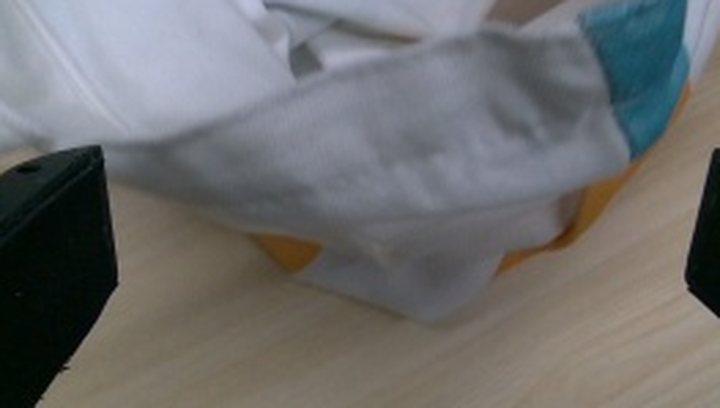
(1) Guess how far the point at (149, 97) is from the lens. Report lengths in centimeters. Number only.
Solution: 15.4
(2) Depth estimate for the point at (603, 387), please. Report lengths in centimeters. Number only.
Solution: 20.1
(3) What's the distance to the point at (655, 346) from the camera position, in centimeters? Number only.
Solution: 20.3
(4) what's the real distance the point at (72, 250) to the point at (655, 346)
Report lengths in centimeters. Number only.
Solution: 18.9
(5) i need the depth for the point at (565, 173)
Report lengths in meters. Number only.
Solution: 0.124
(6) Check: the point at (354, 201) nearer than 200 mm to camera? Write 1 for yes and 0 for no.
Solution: 1
